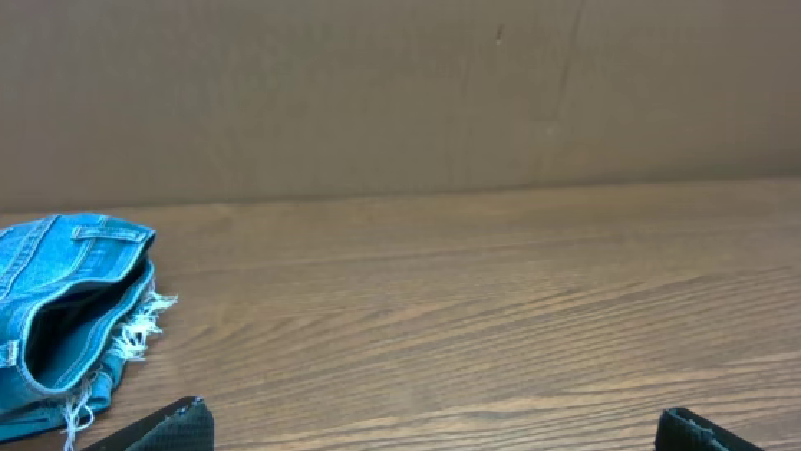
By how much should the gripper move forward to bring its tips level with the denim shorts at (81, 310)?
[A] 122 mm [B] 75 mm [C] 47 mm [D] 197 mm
[D]

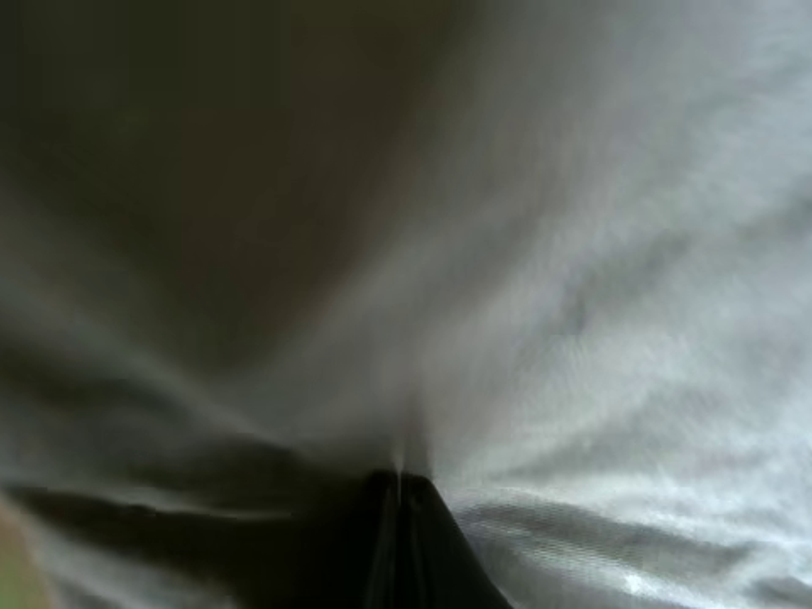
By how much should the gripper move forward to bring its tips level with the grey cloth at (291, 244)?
11 mm

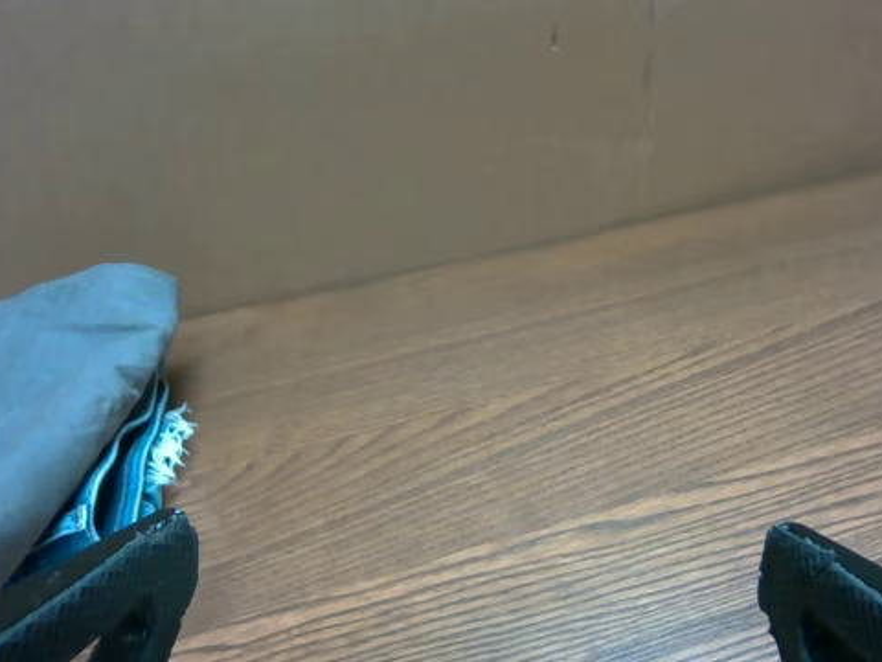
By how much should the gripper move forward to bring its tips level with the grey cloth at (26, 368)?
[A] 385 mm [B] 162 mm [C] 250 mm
[C]

